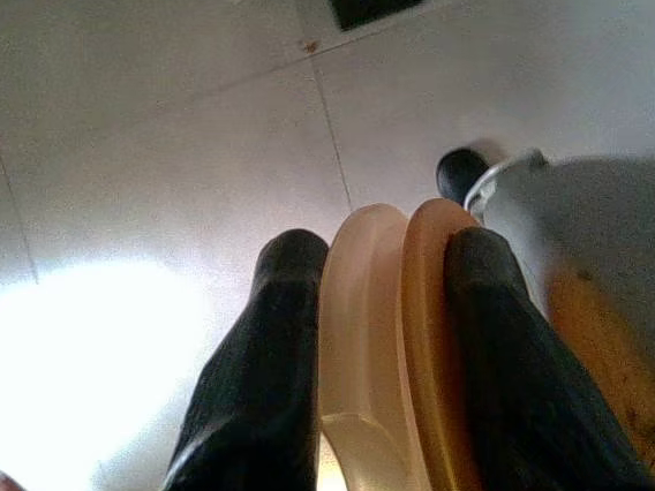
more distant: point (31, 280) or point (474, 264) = point (31, 280)
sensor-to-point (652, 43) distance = 0.544 m
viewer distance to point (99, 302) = 0.767 m
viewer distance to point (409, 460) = 0.071 m
